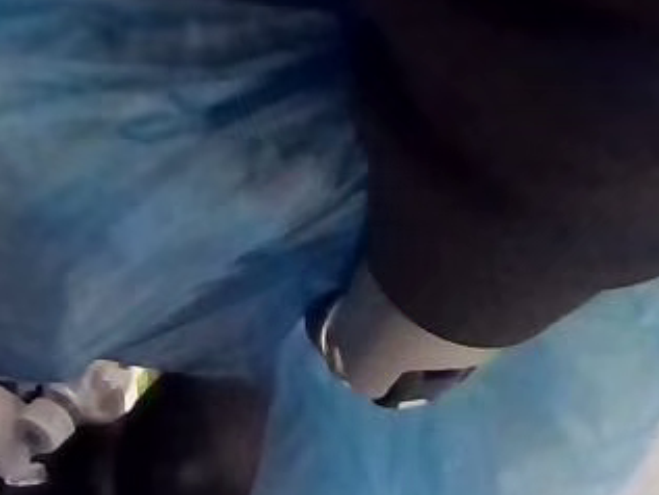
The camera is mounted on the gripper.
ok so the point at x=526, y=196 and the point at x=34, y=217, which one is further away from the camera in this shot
the point at x=34, y=217

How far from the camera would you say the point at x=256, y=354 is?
124 mm

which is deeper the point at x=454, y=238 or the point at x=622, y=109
the point at x=454, y=238

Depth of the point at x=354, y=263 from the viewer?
109 mm

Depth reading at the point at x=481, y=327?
100 mm

